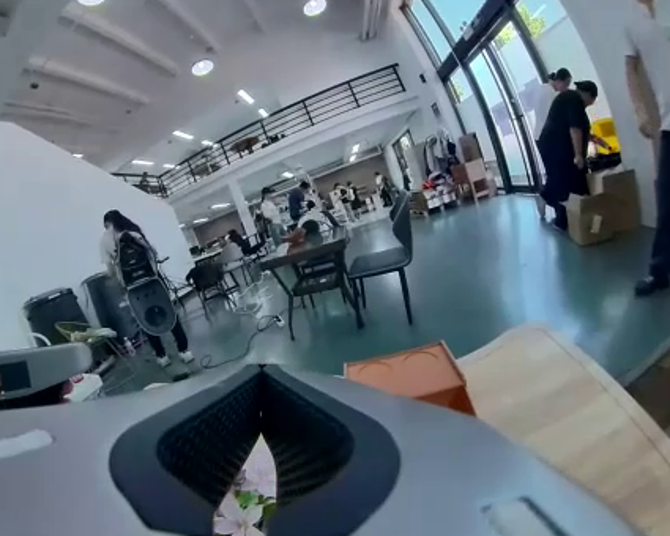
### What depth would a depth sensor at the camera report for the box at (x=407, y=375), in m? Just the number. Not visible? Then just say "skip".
0.49

